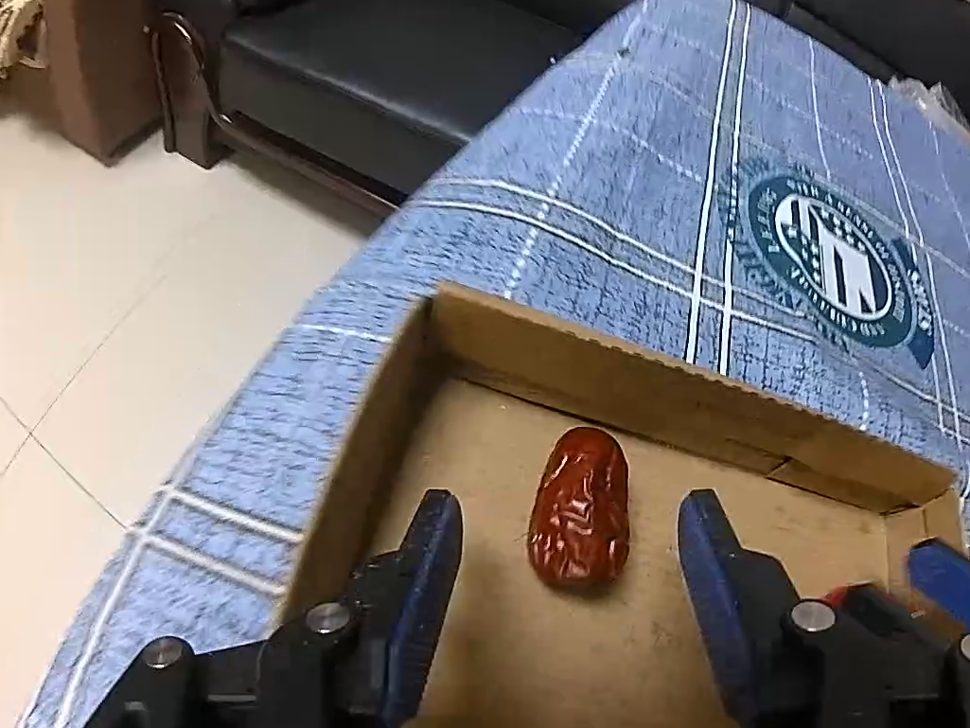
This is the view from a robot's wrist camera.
[request] Which side edge of the frame is the cardboard box at (x=669, y=378) closest to: right or left?
a: left
b: right
[reply] b: right
[request] If a spotlight crossed the photo starting at the left edge, would it light the cardboard box at (x=669, y=378) before or after lighting the centre?
a: before
b: after
[reply] b: after
